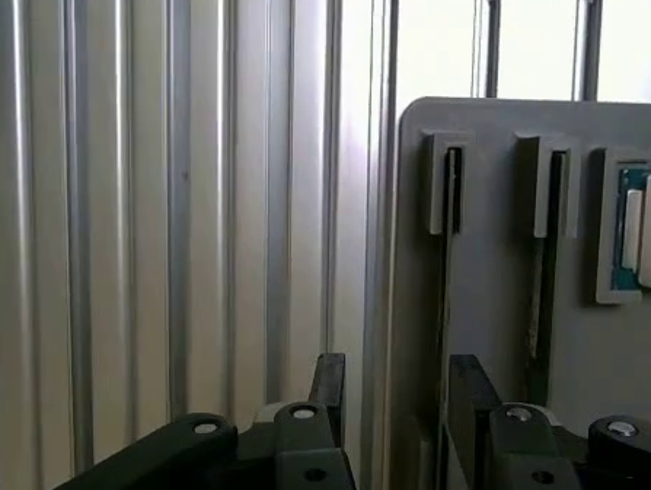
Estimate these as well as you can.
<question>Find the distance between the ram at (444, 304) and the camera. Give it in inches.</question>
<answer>~8.5 inches</answer>
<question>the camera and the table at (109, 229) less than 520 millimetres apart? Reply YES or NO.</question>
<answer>YES</answer>
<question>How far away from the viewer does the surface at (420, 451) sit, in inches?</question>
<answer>~8.7 inches</answer>
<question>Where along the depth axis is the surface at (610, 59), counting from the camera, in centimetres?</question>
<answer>~21.6 centimetres</answer>
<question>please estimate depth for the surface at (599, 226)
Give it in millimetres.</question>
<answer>~208 millimetres</answer>
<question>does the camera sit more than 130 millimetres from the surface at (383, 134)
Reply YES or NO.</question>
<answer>YES</answer>
